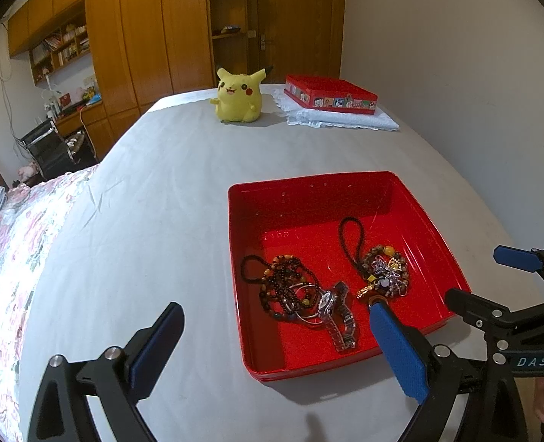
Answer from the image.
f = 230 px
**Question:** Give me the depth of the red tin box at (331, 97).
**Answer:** 23.4 inches.

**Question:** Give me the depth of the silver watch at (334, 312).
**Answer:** 9.6 inches.

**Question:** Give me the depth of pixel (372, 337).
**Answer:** 8.8 inches.

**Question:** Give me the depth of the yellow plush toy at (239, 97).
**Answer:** 21.0 inches.

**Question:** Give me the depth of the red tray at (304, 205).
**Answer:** 13.4 inches.

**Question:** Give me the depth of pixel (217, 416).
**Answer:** 6.5 inches.

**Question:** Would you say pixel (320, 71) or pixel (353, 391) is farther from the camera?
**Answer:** I think pixel (320, 71).

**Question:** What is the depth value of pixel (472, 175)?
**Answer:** Estimated at 32.1 inches.

